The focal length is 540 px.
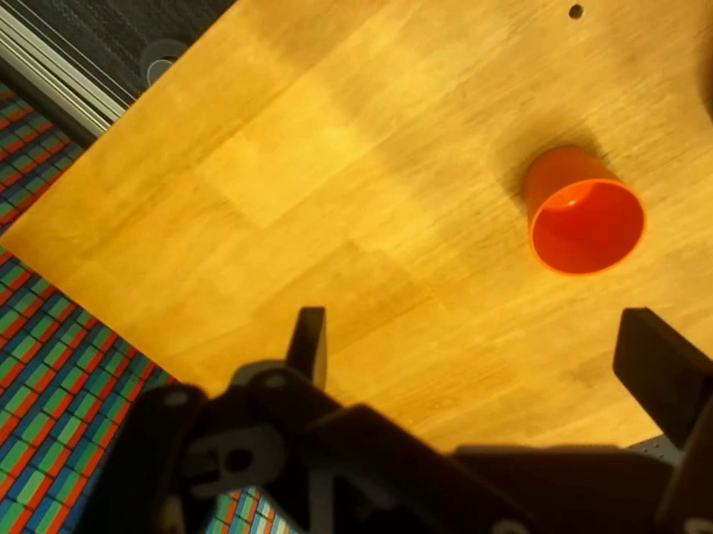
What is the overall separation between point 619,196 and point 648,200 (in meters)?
0.076

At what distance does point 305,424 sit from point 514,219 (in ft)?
1.312

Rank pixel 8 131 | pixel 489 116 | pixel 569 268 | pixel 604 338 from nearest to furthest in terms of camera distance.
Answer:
pixel 569 268, pixel 489 116, pixel 604 338, pixel 8 131

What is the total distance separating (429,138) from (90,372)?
699mm

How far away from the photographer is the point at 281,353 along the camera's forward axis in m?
0.580

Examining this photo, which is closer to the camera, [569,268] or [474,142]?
[569,268]

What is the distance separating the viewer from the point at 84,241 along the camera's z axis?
522 mm

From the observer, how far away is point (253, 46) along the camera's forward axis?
406 mm

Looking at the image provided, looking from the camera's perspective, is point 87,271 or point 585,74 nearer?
point 585,74

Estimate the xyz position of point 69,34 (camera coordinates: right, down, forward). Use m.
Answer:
(-0.554, -0.450, 1.075)

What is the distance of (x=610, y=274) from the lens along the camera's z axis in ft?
1.585

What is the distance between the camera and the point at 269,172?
46.2cm

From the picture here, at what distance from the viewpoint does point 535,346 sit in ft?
1.769

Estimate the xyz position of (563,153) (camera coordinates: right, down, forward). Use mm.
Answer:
(157, -86, 409)

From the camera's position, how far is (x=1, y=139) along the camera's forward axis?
0.967 meters

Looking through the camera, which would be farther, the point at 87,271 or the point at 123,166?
the point at 87,271

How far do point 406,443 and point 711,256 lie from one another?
1.580 ft

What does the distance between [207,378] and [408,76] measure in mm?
395

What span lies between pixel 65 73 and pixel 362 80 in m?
0.915

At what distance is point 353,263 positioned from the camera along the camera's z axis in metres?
0.506

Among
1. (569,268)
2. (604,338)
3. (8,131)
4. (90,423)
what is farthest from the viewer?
(8,131)

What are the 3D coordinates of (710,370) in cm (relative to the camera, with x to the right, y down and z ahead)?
(8.1, 2.4, 12.2)

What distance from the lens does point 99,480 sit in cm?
8.7
